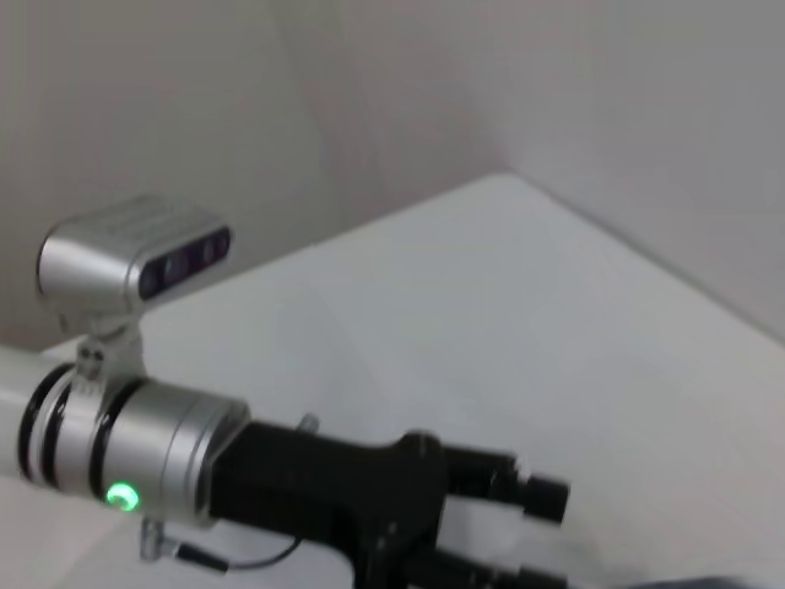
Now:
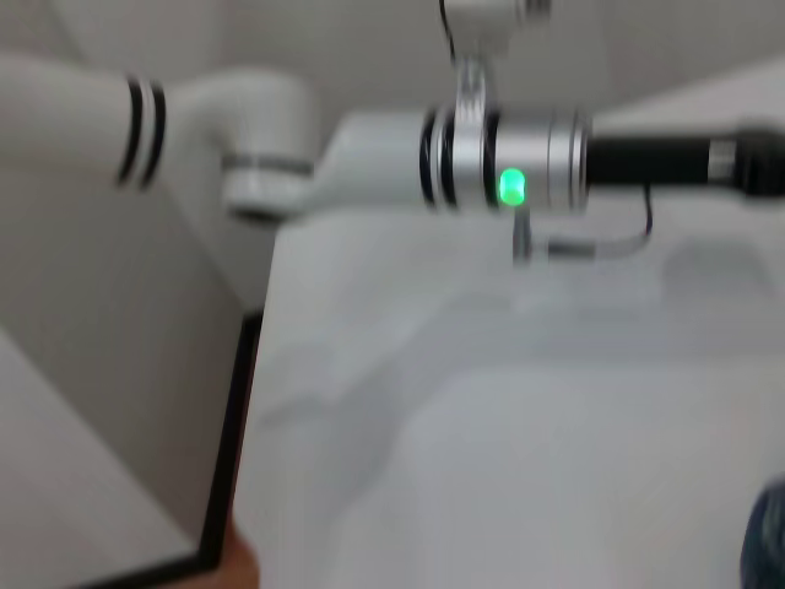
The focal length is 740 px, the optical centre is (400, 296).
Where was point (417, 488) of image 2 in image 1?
out of view
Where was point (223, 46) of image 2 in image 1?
out of view
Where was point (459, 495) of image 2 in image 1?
out of view
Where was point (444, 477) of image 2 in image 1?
out of view
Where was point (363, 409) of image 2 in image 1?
out of view
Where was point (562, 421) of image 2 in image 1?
out of view
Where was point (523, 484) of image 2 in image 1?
out of view
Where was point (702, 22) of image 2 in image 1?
[391, 157]
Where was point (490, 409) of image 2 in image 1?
out of view
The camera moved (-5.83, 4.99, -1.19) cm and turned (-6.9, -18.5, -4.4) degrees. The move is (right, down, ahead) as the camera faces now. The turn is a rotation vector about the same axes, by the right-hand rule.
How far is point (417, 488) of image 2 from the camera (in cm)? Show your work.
Match in image 1: out of view, so can't triangulate
Depth by eye ~ 43.5 cm
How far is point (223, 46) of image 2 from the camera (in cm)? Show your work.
Match in image 1: out of view, so can't triangulate
Depth by eye ~ 133.4 cm
